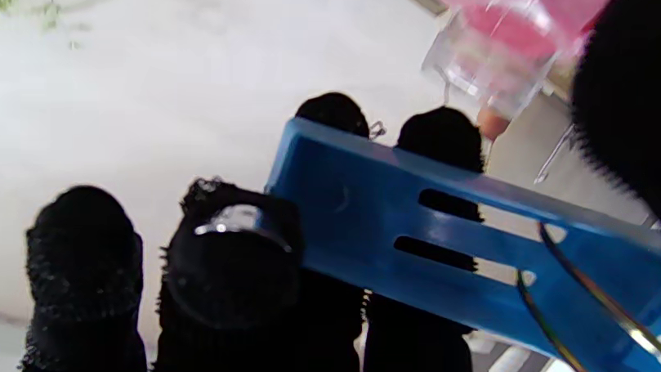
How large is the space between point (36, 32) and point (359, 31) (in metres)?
0.39

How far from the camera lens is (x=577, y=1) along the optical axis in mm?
168

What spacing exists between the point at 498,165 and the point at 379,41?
12.35 inches

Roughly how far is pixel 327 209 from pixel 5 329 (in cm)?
67.2

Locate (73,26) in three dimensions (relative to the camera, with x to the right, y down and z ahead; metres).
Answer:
(-0.290, -0.180, 0.493)

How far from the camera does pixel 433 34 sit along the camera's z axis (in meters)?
0.67

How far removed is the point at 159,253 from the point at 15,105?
259 millimetres

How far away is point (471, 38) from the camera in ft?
0.63

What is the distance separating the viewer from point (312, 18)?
59.5 cm

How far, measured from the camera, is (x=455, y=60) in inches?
7.77

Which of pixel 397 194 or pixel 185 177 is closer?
pixel 397 194

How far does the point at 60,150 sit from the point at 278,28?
1.028 ft

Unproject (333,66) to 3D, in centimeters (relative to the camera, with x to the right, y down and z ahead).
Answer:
(0.2, -16.3, 62.9)

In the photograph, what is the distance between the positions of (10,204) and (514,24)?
0.60 m

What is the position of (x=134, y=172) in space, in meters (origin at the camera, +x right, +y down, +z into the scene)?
(-0.261, -0.019, 0.575)

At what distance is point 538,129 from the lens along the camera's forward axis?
79.5 centimetres

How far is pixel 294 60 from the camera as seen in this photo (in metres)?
0.60

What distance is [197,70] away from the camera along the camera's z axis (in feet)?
1.84

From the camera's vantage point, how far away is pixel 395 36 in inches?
25.50

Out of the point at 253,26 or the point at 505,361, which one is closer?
the point at 253,26

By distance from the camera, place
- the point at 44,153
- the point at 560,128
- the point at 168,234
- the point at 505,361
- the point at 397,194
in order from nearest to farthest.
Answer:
1. the point at 397,194
2. the point at 44,153
3. the point at 168,234
4. the point at 560,128
5. the point at 505,361

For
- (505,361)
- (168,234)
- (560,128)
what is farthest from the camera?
(505,361)

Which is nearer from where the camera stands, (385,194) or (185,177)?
(385,194)
